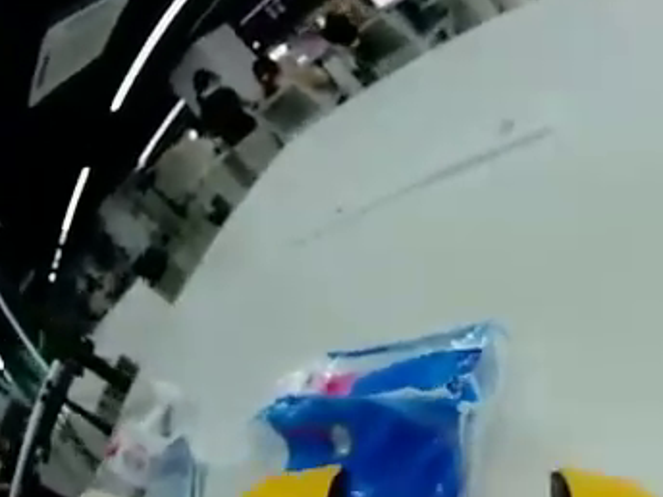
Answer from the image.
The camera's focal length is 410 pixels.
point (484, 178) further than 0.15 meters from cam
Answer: yes
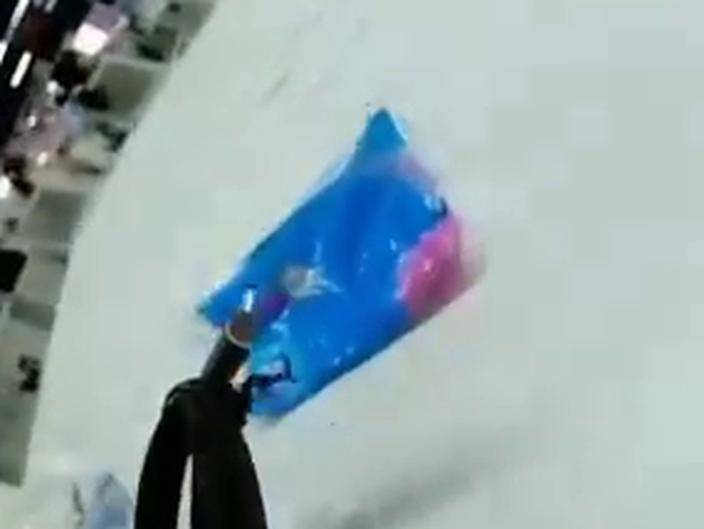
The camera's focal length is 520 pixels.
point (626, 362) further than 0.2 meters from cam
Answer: no
